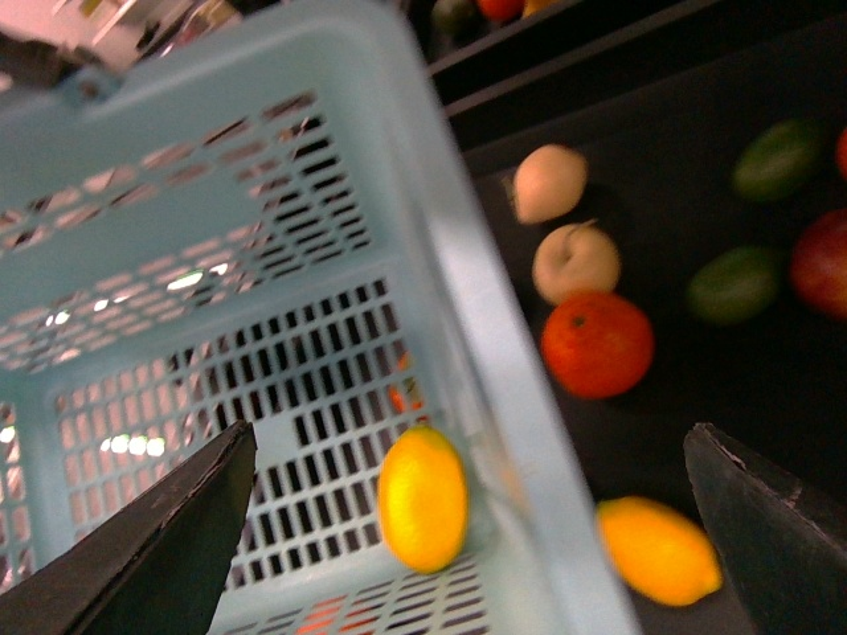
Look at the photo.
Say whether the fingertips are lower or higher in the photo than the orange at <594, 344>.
Lower.
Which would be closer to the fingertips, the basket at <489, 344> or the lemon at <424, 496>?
The basket.
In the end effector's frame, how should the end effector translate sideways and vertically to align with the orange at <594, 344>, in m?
0.140 m to the right, 0.176 m down.
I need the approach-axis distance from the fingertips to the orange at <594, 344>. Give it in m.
Roughly 0.313 m.
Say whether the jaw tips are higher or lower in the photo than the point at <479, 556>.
Higher.
